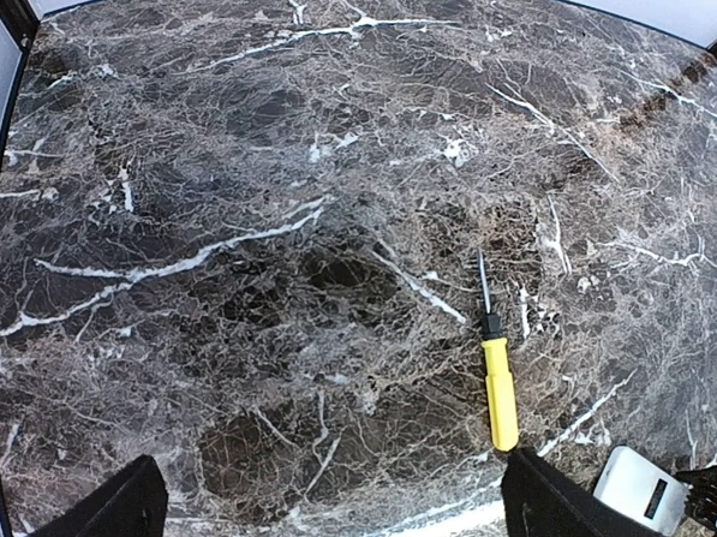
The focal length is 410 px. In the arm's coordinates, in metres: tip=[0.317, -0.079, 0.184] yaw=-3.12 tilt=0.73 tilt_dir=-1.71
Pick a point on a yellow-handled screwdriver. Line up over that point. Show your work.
Yellow-handled screwdriver: pixel (500, 387)
Where the gripper would land: (299, 422)
Offset right in the image ≈ 0.136 m
Offset up in the image ≈ 0.016 m
Image right, in the arm's axes = (cos(yaw), sin(yaw)) = (cos(-3.12), sin(-3.12)) = (-1.000, -0.022)
Image up, in the arm's axes = (-sin(yaw), cos(yaw)) = (0.022, -1.000)
Move = offset right × image right + offset up × image up = 0.136 × (-1.000, -0.022) + 0.016 × (0.022, -1.000) = (-0.136, -0.019) m
New position = tip + move = (0.317, -0.079) + (-0.136, -0.019) = (0.181, -0.098) m
Distance to move = √((-0.136)² + (-0.019)²) = 0.137 m
Lined up to begin with (within 0.02 m)? 0.137 ≥ 0.02, so no
